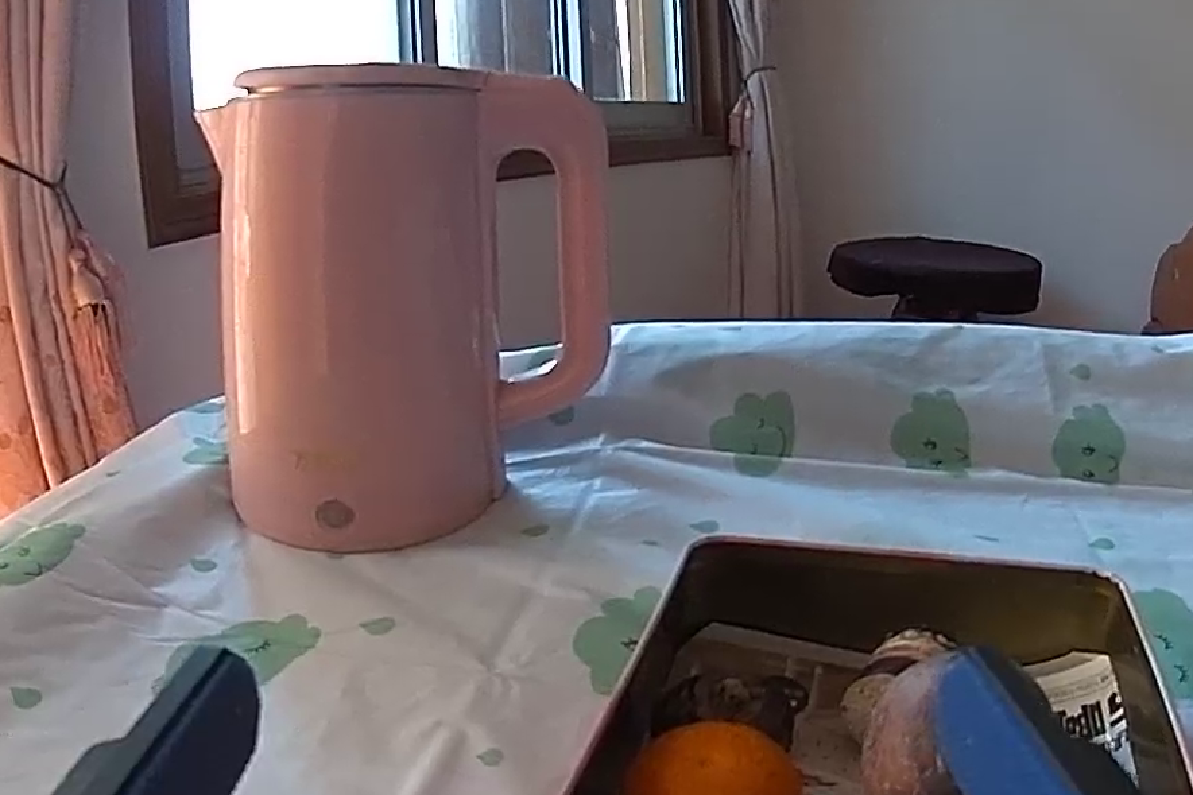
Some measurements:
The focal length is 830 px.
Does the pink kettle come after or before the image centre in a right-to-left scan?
after
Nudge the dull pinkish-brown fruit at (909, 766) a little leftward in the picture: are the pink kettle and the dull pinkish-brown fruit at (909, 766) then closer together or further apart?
closer together
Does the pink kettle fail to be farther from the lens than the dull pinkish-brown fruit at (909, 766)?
no
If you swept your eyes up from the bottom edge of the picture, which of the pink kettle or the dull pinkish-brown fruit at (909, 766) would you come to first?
the dull pinkish-brown fruit
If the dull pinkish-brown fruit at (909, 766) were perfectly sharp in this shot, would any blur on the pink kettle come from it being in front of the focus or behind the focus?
behind the focus
